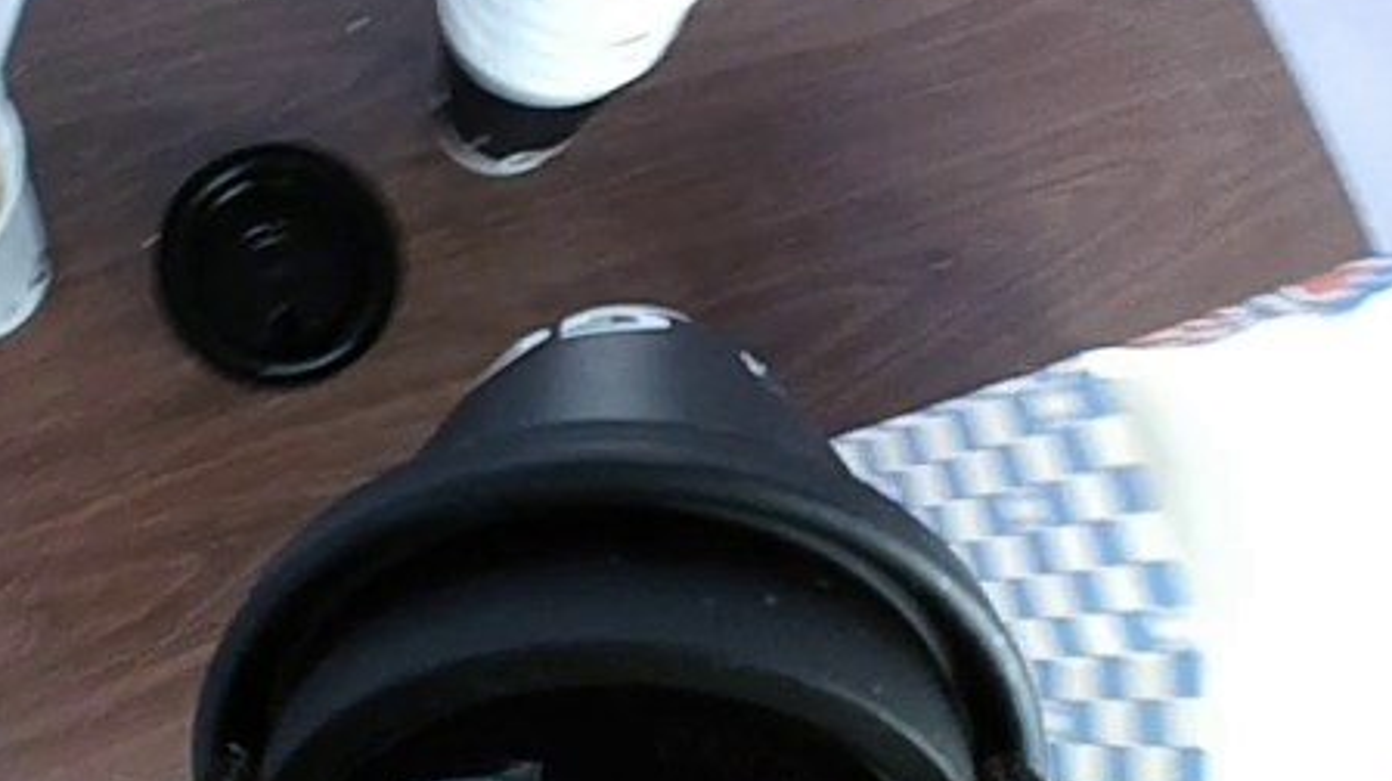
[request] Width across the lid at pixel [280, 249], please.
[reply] 8.8 centimeters
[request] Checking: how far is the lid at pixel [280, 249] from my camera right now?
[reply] 37.5 centimeters
